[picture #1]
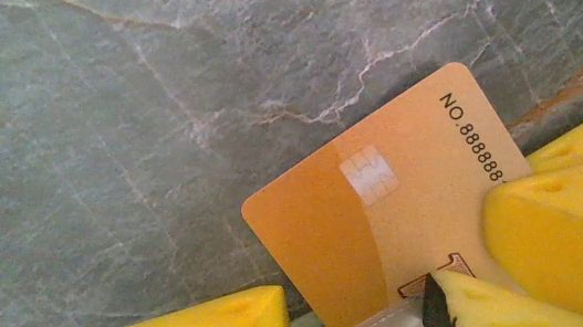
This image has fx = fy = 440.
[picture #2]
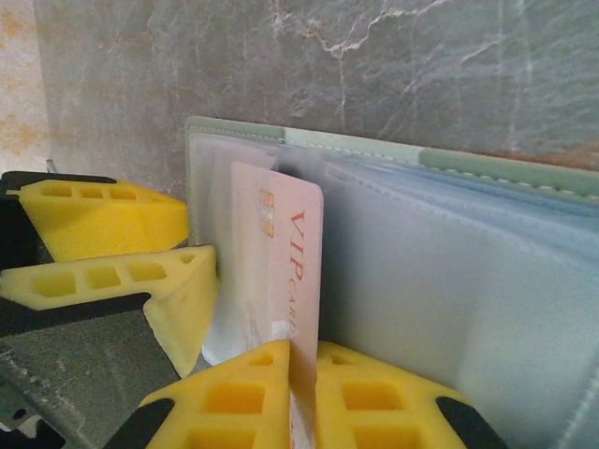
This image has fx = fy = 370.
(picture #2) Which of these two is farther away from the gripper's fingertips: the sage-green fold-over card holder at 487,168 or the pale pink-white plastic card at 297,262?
the sage-green fold-over card holder
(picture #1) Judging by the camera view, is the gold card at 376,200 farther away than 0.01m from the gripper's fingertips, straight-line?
yes
